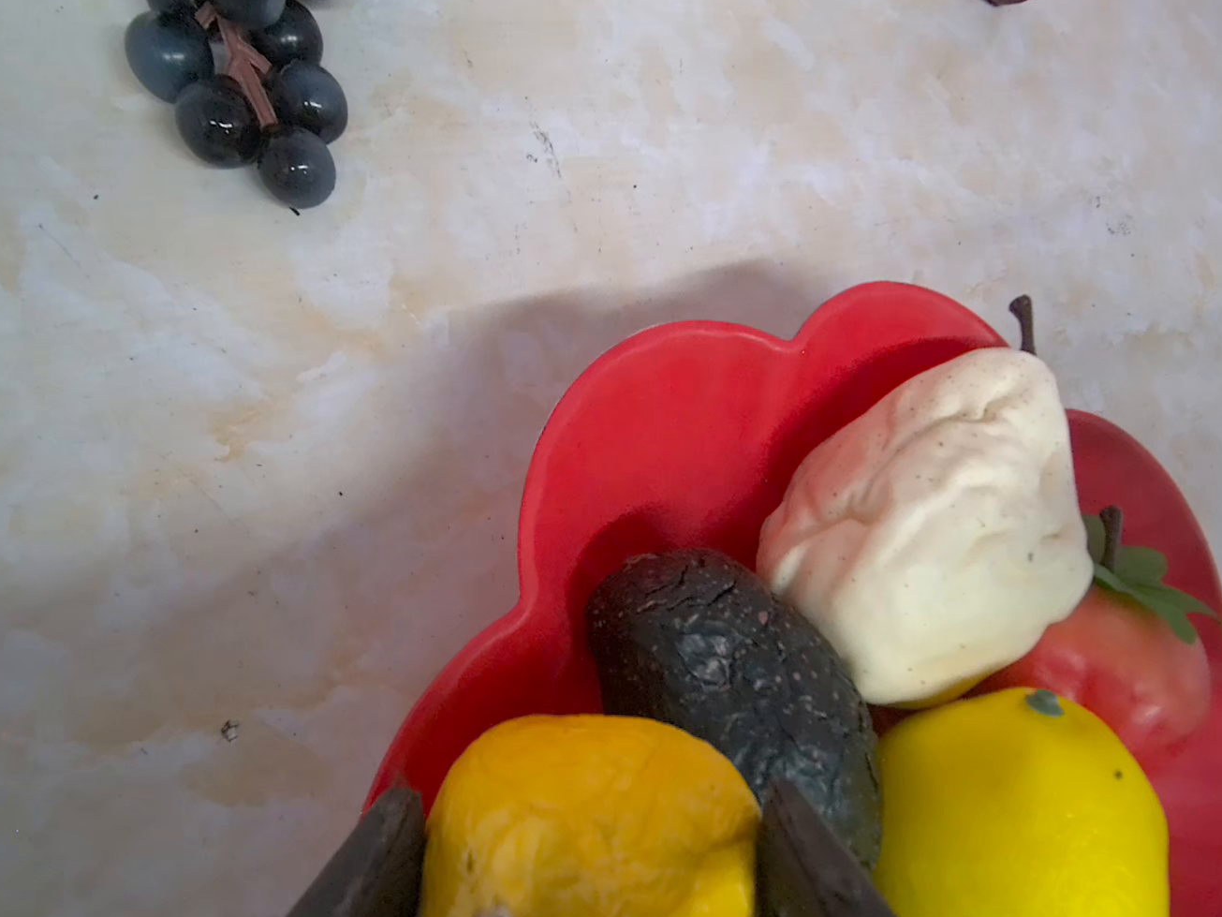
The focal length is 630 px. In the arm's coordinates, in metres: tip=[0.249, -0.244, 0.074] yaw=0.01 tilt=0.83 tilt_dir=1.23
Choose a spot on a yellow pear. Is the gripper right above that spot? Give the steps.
Yellow pear: pixel (580, 883)
Where the gripper would land: (581, 825)
Error right in the image ~ -0.007 m
Error up in the image ~ -0.002 m
Image right, in the arm's axes = (cos(yaw), sin(yaw)) = (cos(0.01), sin(0.01)) = (1.000, 0.010)
Image up, in the arm's axes = (-sin(yaw), cos(yaw)) = (-0.010, 1.000)
Move = error right * image right + error up * image up = -0.007 * (1.000, 0.010) + (-0.002) * (-0.010, 1.000) = (-0.007, -0.002) m
Goal = tip + move = (0.249, -0.244) + (-0.007, -0.002) = (0.242, -0.246) m
Length of the move = sqrt((-0.007)**2 + (-0.002)**2) = 0.007 m
Lined up (within 0.02 m)? 0.007 < 0.02, so yes
